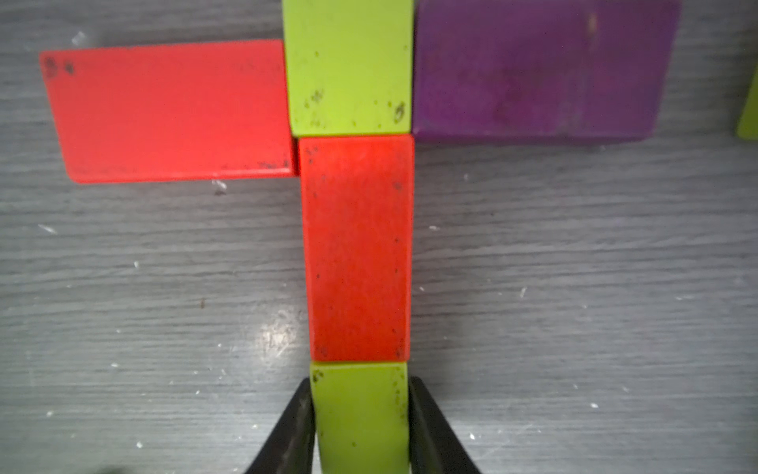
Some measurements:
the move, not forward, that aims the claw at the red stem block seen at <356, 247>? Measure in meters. 0.003 m left / 0.056 m up
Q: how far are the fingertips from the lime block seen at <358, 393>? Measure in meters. 0.023 m
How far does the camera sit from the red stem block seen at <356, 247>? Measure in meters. 0.067 m
